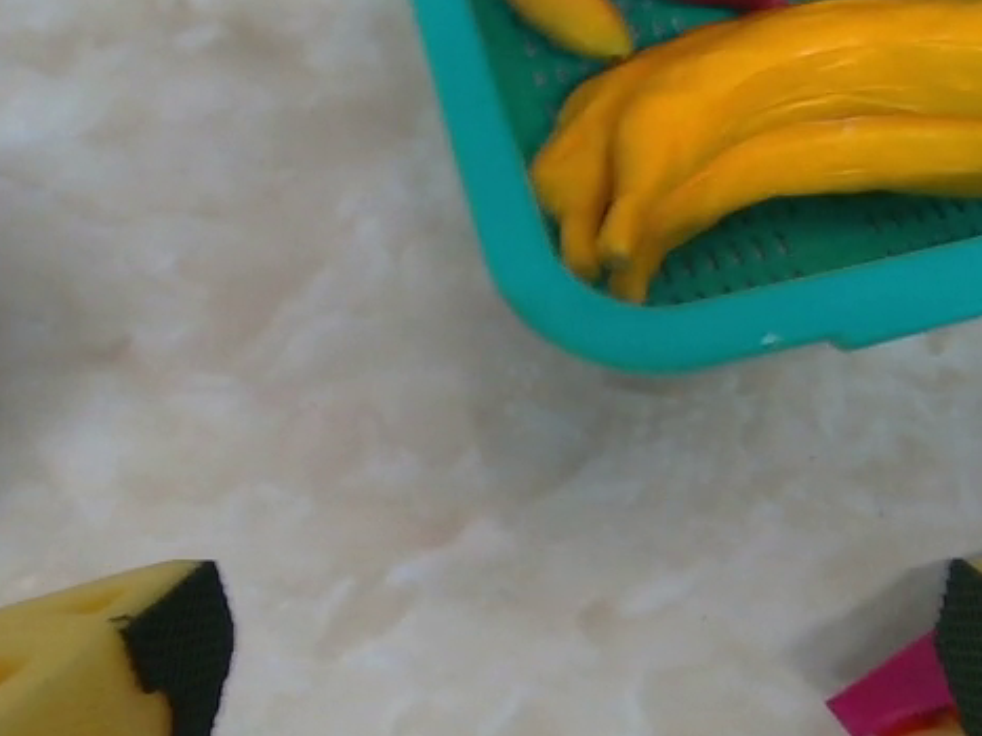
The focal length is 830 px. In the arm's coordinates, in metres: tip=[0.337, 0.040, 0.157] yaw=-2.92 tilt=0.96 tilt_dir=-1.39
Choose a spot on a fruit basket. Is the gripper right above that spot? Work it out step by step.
Fruit basket: at (604, 331)
Going straight down, the gripper lands at: (555, 691)
Error right in the picture ≈ 0.007 m
Error up in the picture ≈ 0.058 m
Picture right, in the arm's axes = (cos(yaw), sin(yaw)) = (cos(-2.92), sin(-2.92)) = (-0.976, -0.220)
Picture up, in the arm's axes = (-sin(yaw), cos(yaw)) = (0.220, -0.976)
Move = error right × picture right + error up × picture up = 0.007 × (-0.976, -0.220) + 0.058 × (0.220, -0.976) = (0.006, -0.058) m
Target = tip + move = (0.337, 0.040) + (0.006, -0.058) = (0.343, -0.018) m
Distance to move = √(0.006² + (-0.058)²) = 0.058 m
Lined up (within 0.02 m)? 0.058 ≥ 0.02, so no
